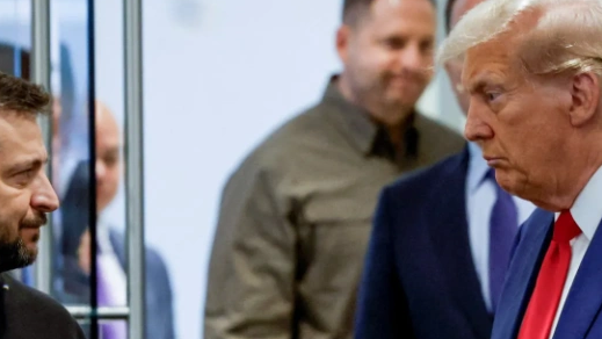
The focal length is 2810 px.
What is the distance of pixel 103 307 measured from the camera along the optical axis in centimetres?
679

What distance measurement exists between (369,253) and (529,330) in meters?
1.54

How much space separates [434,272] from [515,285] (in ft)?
3.74

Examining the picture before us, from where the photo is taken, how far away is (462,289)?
5.71 m

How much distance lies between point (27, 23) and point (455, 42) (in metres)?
2.45

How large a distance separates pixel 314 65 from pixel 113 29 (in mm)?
536

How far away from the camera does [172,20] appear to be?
6.92 metres

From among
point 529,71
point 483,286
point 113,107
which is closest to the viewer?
point 529,71

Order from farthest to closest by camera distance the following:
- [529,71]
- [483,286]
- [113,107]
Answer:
[113,107] > [483,286] > [529,71]

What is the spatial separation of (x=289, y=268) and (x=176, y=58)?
2.03 feet

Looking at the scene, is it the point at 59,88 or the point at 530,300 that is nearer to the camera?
the point at 530,300

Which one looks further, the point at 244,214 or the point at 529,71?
the point at 244,214

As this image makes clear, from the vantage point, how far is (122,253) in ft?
22.4

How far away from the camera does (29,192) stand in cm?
442

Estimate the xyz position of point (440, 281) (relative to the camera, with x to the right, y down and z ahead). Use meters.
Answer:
(0.28, 0.23, 5.72)

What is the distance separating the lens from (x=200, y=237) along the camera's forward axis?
693 cm

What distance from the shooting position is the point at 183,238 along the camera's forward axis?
272 inches

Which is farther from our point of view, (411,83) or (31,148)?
(411,83)

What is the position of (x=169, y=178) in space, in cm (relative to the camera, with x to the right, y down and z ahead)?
(-32, 2, 693)

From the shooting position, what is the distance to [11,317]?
4.40m

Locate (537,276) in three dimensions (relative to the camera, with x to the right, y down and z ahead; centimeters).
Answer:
(38, 17, 447)

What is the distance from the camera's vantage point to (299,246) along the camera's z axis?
6.69m

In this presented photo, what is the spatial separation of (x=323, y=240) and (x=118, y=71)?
643 millimetres
